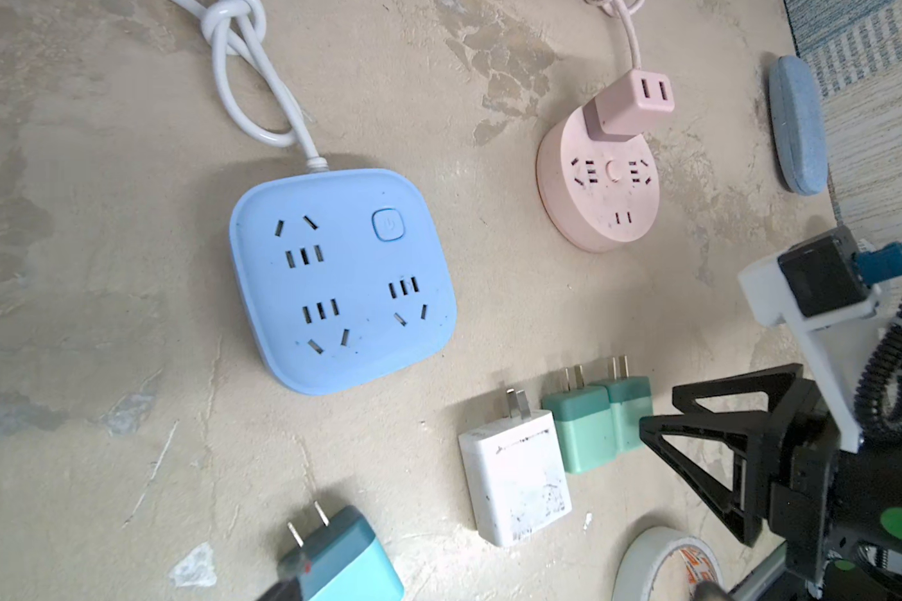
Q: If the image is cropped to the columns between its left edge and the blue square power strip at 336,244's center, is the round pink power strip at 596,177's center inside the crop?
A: no
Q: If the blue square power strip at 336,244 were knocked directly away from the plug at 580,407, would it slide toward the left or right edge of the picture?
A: left
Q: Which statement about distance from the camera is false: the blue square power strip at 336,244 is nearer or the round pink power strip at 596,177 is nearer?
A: the round pink power strip is nearer
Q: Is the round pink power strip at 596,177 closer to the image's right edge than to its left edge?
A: yes
